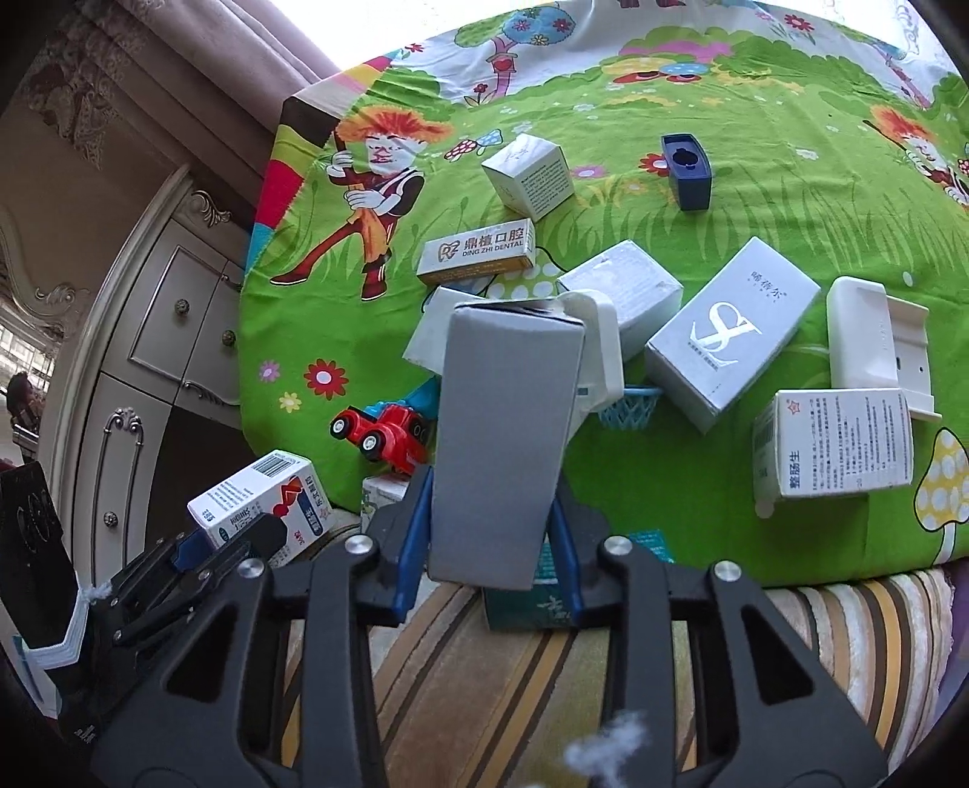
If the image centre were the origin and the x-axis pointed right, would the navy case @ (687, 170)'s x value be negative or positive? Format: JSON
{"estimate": "positive"}
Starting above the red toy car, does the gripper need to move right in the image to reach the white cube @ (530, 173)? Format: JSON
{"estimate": "yes"}
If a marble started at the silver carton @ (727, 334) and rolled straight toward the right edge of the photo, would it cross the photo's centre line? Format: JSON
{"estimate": "no"}
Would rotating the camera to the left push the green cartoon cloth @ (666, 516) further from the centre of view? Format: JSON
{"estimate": "yes"}
